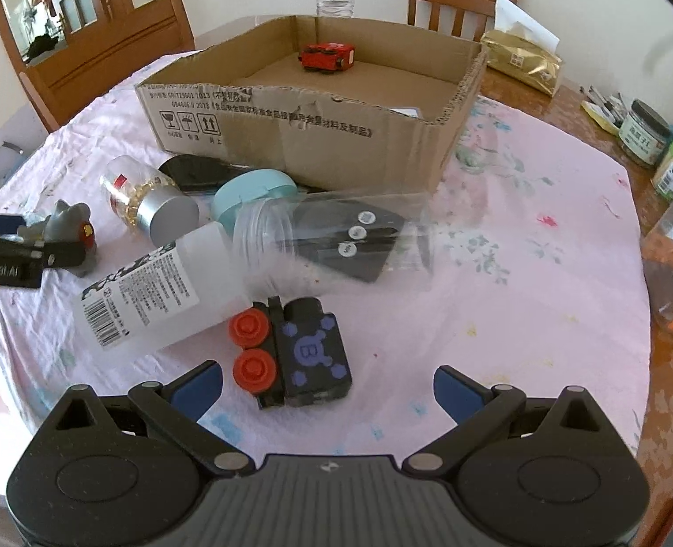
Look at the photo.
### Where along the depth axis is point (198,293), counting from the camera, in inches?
5.0

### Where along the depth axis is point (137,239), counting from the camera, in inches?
8.3

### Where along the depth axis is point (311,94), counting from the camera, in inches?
6.3

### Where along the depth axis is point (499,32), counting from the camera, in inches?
14.2

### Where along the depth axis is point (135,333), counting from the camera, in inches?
4.7

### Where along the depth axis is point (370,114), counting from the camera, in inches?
6.2

